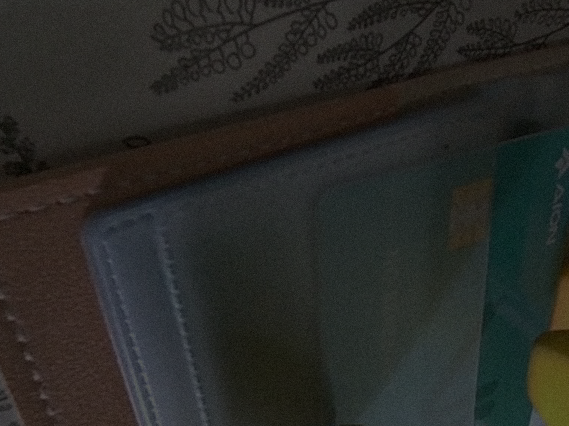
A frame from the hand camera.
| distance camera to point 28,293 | 2.7in |
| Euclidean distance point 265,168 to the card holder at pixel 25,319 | 1.3in |
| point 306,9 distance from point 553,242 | 2.6in |
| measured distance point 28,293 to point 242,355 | 1.2in |
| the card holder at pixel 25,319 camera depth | 2.7in |
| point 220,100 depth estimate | 3.0in |
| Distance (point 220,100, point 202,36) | 0.3in |
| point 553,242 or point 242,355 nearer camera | Point 242,355 |
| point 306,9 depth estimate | 3.0in |
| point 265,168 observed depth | 2.9in |
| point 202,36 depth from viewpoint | 2.8in |
